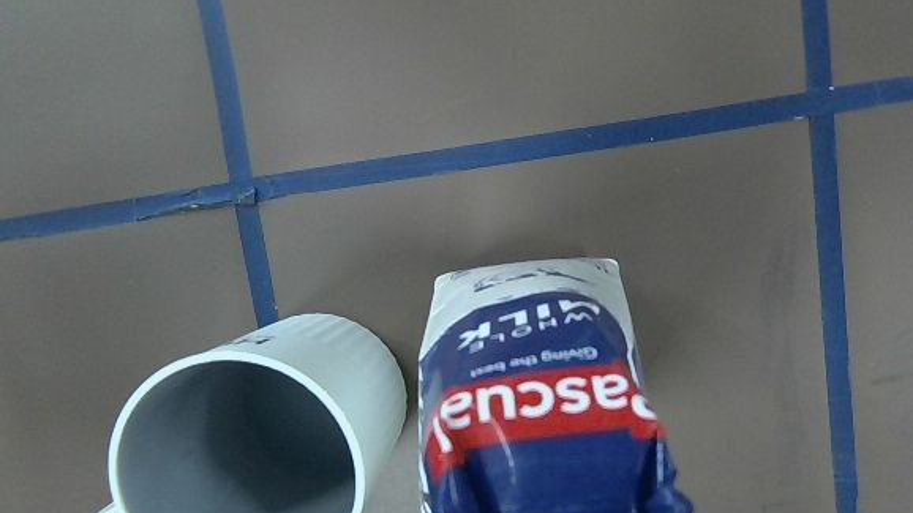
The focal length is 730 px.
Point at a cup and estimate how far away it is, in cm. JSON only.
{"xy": [250, 450], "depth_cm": 31.8}
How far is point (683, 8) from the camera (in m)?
0.29
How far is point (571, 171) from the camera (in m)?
0.30
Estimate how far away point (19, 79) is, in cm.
31.2
